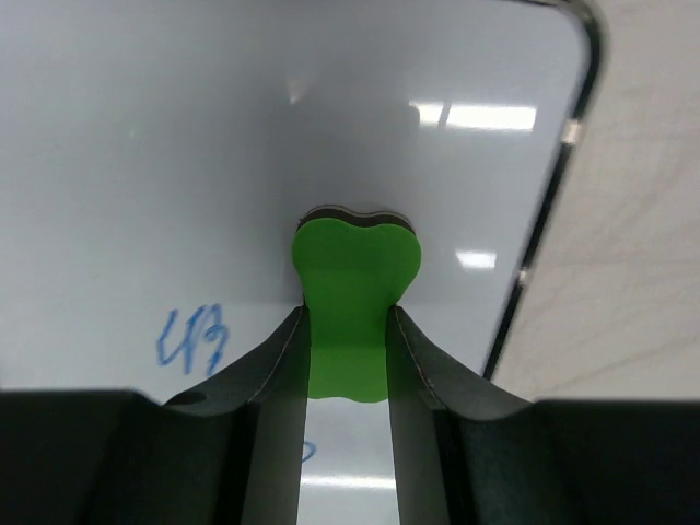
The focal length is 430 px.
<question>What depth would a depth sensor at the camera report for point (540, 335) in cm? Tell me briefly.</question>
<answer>The depth is 17.4 cm.</answer>
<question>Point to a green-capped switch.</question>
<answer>I don't see a green-capped switch.</answer>
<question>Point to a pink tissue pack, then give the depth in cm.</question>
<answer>I'd need a view that shows the pink tissue pack, and this one doesn't.</answer>
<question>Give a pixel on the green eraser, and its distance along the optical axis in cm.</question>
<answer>(357, 258), 14.5 cm</answer>
